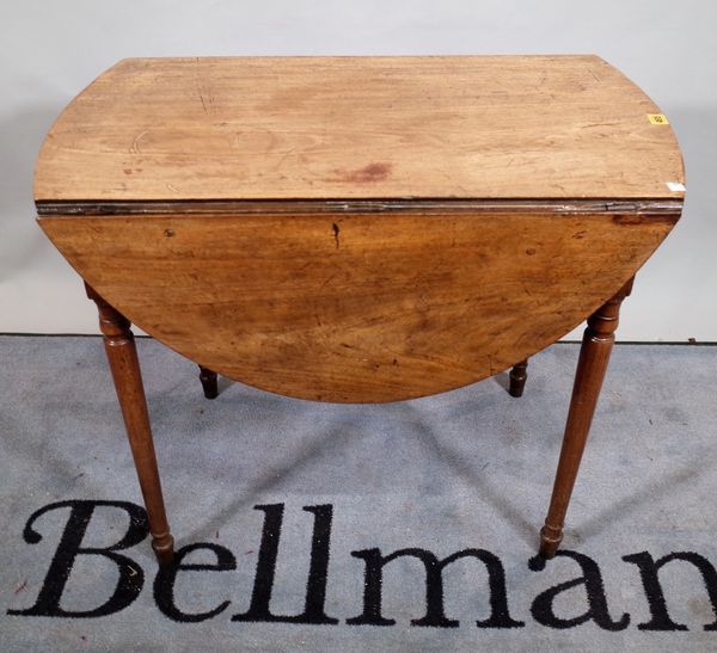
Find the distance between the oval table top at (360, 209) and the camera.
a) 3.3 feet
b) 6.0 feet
b) 6.0 feet

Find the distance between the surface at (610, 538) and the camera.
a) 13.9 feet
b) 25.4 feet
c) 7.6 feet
c) 7.6 feet

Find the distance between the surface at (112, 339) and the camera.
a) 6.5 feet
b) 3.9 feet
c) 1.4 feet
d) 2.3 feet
a) 6.5 feet

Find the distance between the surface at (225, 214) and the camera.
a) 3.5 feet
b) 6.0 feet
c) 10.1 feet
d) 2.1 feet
b) 6.0 feet

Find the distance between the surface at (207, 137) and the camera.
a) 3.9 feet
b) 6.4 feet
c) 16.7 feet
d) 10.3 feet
b) 6.4 feet

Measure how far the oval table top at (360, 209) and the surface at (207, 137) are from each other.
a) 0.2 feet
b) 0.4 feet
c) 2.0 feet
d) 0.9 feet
d) 0.9 feet

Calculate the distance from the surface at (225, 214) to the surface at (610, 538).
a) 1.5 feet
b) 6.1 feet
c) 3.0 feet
c) 3.0 feet

